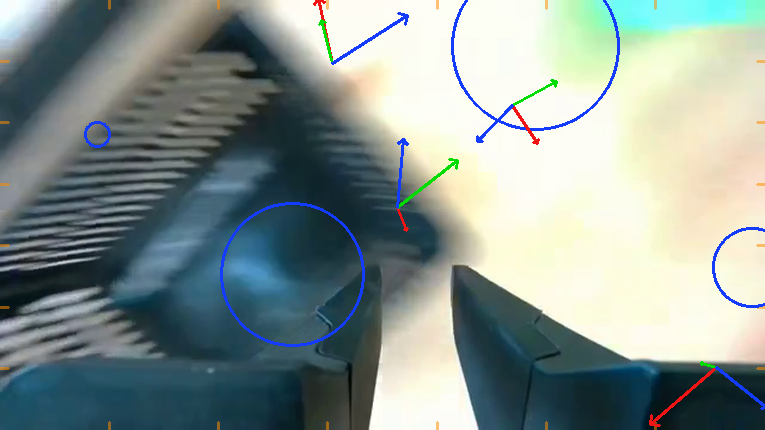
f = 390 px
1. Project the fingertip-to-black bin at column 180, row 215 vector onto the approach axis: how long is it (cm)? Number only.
6.3
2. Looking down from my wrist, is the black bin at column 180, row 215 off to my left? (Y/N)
Y
